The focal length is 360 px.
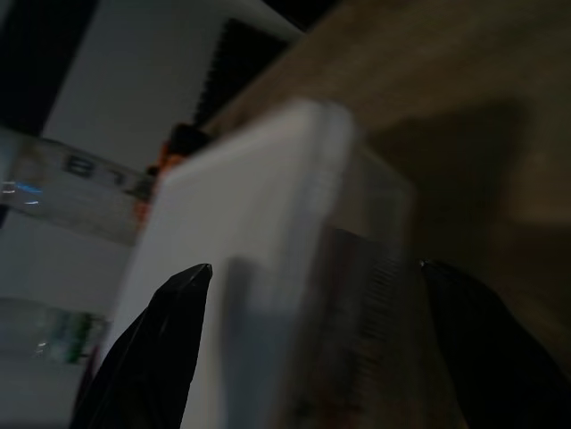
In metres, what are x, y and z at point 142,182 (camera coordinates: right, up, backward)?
(-0.174, 0.033, -0.434)

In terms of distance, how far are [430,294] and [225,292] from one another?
0.214 feet

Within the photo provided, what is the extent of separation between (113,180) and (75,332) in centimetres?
31.5

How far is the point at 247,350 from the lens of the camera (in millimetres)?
106

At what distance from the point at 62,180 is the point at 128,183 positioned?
7.1 centimetres

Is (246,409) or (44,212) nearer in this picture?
(246,409)

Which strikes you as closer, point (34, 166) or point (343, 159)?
point (343, 159)

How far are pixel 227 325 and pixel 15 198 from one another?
0.319 m

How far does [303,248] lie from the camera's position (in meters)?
0.106

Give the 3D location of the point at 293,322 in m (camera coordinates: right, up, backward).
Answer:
(0.002, -0.031, -0.100)

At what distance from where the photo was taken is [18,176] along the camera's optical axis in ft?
1.068

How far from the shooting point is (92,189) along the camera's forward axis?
0.389m

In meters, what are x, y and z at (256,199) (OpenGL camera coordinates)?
(-0.010, 0.004, -0.126)

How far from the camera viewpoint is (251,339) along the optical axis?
0.106 m

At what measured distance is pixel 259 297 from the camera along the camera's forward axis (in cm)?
10.8

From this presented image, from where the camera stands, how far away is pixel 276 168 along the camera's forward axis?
127 millimetres

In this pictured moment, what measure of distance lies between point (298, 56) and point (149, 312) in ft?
1.324

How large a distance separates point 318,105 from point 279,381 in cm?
8.6

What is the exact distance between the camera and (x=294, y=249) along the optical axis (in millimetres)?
106

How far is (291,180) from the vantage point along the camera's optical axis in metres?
0.115
